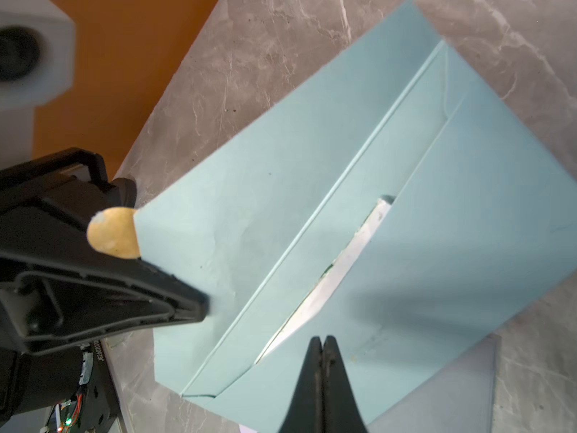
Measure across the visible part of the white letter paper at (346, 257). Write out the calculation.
Actual size ~ 8.9 cm
Opposite edges: (279, 345), (389, 202)
Size in pixels = sqrt((389 - 279)**2 + (345 - 202)**2) = 180 px
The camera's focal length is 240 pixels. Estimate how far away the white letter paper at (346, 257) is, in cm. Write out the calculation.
Depth = focal length * actual size / size in pixels = 240 * 8.9 / 180 = 11.9 cm
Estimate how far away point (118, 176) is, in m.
0.491
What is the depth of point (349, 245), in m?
0.105
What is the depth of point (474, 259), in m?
0.105
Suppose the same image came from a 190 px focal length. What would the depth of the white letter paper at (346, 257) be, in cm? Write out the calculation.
Depth = focal length * actual size / size in pixels = 190 * 8.9 / 180 = 9.4 cm
